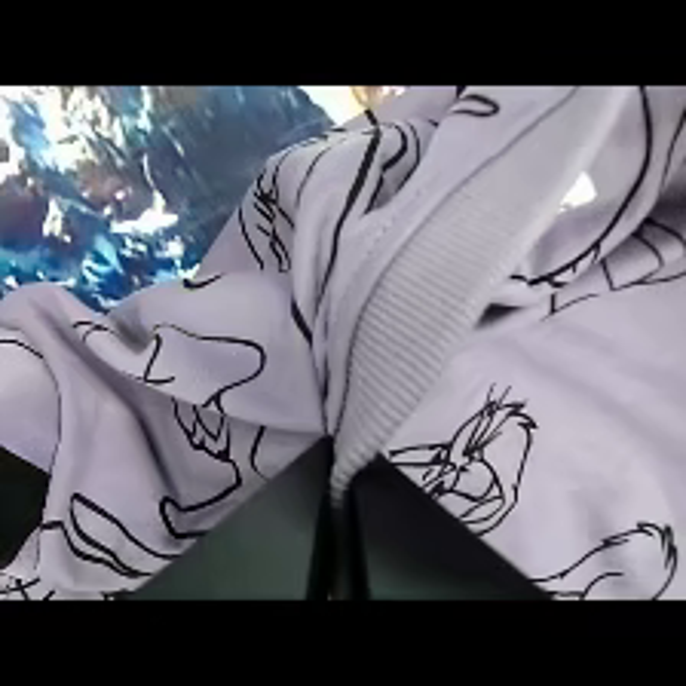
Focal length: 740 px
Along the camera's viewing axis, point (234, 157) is 259mm out.
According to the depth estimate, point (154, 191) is 264mm from the camera.
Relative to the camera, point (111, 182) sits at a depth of 263mm.
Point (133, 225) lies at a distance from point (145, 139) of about 31mm.
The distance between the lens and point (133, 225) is 268mm.
